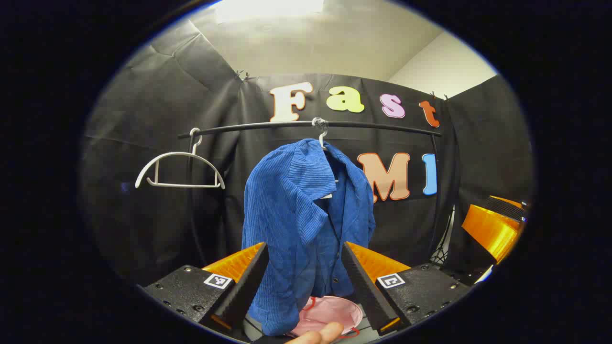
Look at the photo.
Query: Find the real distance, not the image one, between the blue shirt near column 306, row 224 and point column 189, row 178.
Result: I get 33.6 cm.
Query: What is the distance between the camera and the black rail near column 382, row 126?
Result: Depth: 39.4 cm.
